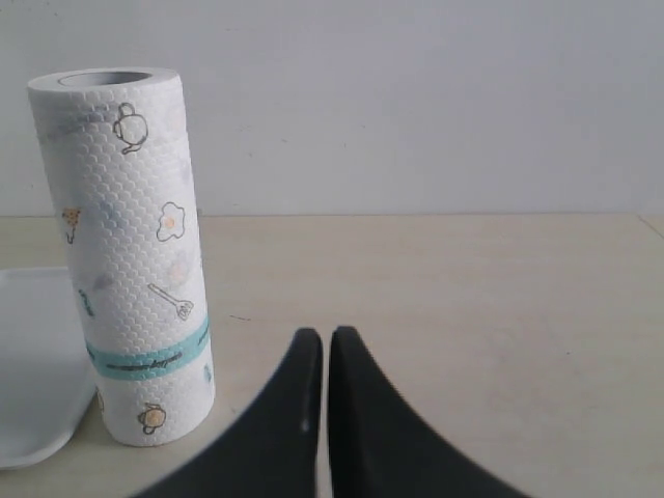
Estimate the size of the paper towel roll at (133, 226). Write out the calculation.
Physical span: about 25.4 cm
Edge pixels: (100, 70), (179, 436)
Span in the image = sqrt((179 - 100)^2 + (436 - 70)^2) = 374 px
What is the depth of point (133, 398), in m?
0.35
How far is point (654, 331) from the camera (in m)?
0.47
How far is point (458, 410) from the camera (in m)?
0.39
